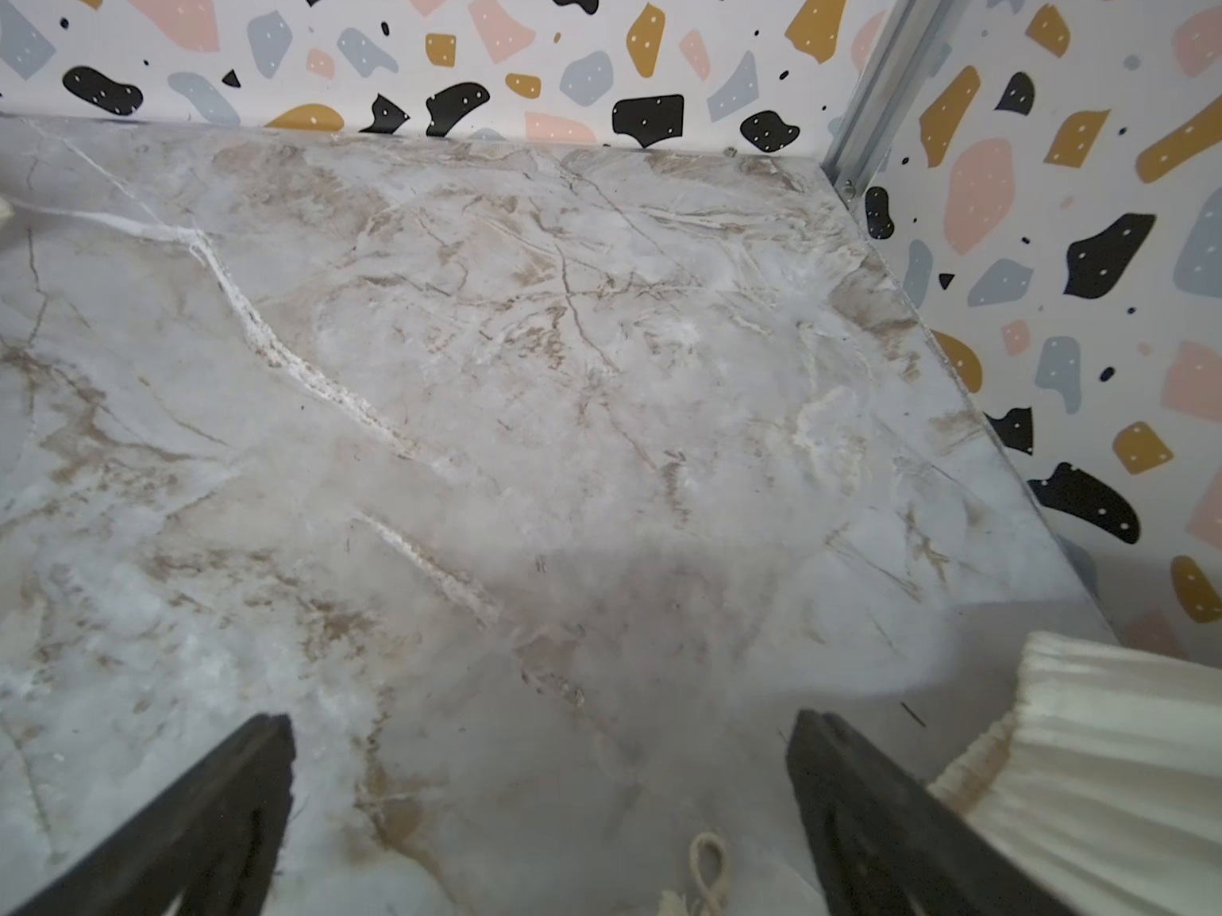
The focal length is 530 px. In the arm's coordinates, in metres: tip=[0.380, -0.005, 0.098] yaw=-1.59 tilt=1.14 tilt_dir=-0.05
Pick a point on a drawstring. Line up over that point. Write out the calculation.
Drawstring: pixel (706, 861)
Spot straight below the gripper: (530, 804)
Offset right in the image: about 0.052 m
Offset up in the image: about -0.012 m
Image right, in the arm's axes = (cos(yaw), sin(yaw)) = (cos(-1.59), sin(-1.59)) = (-0.019, -1.000)
Image up, in the arm's axes = (-sin(yaw), cos(yaw)) = (1.000, -0.019)
Move = offset right * image right + offset up * image up = 0.052 * (-0.019, -1.000) + (-0.012) * (1.000, -0.019) = (-0.013, -0.052) m
Target = tip + move = (0.380, -0.005) + (-0.013, -0.052) = (0.367, -0.057) m
Distance to move = sqrt((-0.013)^2 + (-0.052)^2) = 0.054 m
Lined up already (within 0.02 m)? 0.054 >= 0.02, so no
